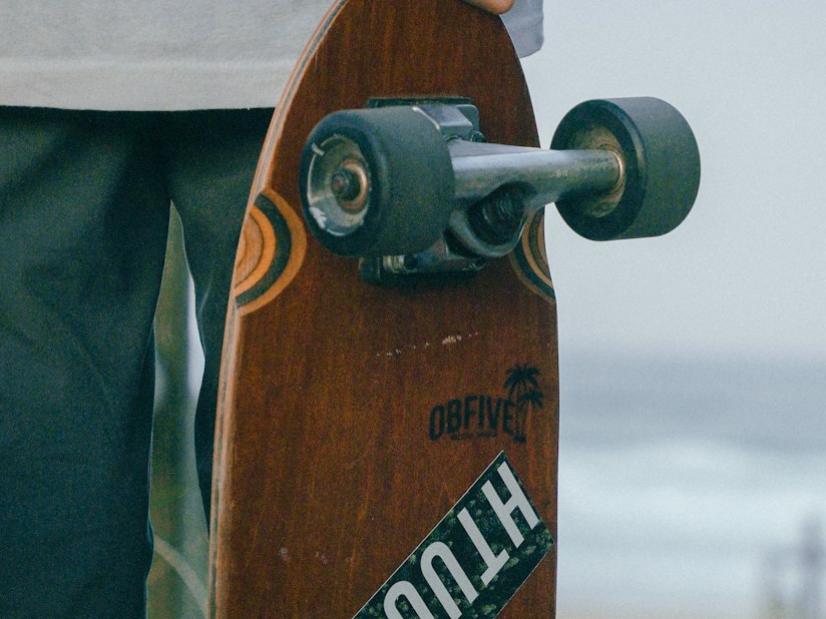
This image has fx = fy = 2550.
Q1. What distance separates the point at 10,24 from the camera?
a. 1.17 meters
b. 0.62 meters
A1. a

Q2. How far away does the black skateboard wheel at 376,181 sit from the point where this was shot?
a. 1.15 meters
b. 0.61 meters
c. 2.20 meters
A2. a

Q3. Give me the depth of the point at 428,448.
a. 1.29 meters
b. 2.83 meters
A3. a

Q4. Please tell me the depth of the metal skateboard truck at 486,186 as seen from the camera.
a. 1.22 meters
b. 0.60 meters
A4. a

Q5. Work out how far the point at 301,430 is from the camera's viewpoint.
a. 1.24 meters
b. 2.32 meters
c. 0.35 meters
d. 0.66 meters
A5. a

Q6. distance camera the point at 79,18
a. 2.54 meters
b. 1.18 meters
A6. b

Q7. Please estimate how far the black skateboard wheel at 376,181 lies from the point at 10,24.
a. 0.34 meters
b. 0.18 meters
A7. b

